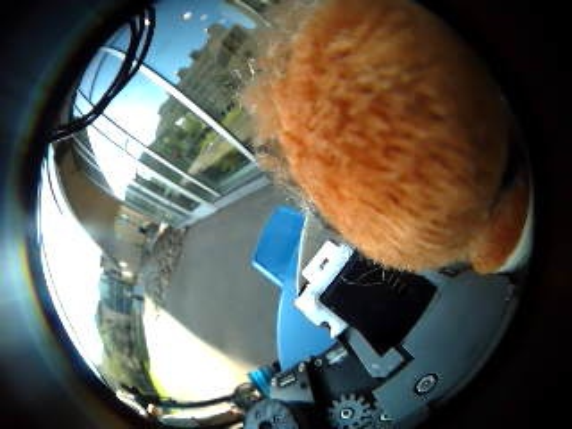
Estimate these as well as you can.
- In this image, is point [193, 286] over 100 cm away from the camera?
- yes
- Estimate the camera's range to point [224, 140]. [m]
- 1.407 m
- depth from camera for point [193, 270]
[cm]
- 220.3 cm
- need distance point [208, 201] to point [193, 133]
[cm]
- 141.0 cm
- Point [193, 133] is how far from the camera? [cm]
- 127.6 cm
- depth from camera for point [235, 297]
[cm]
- 139.0 cm
